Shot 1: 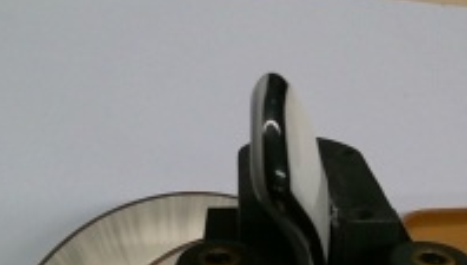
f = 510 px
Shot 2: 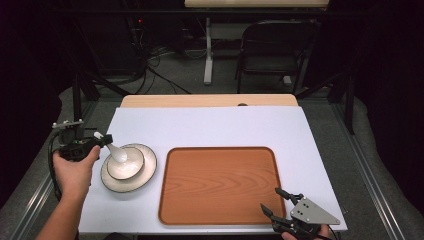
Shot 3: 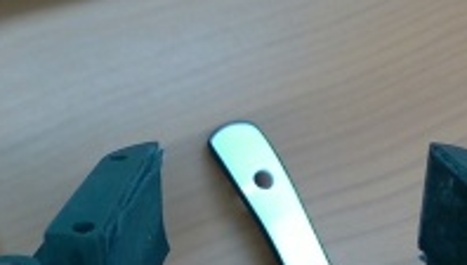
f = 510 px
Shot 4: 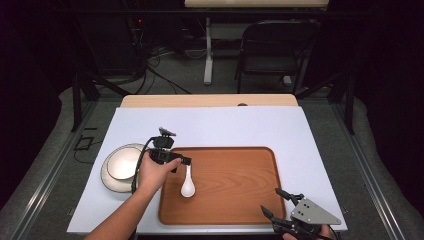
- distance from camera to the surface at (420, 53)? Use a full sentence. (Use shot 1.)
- Along the camera's viewing axis, the surface at (420, 53) is 41.7cm out.
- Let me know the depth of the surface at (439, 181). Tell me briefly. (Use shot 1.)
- Measured from the camera, the surface at (439, 181) is 34.2cm away.
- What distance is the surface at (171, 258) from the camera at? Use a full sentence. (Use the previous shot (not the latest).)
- In camera coordinates, the surface at (171, 258) has a depth of 14.2cm.
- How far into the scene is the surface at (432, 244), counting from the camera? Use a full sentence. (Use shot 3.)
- In camera coordinates, the surface at (432, 244) has a depth of 9.6cm.
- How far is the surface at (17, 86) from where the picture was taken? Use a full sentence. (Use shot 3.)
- The image puts the surface at (17, 86) at a depth of 14.1cm.
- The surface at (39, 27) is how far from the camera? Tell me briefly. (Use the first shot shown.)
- The depth of the surface at (39, 27) is 33.2cm.
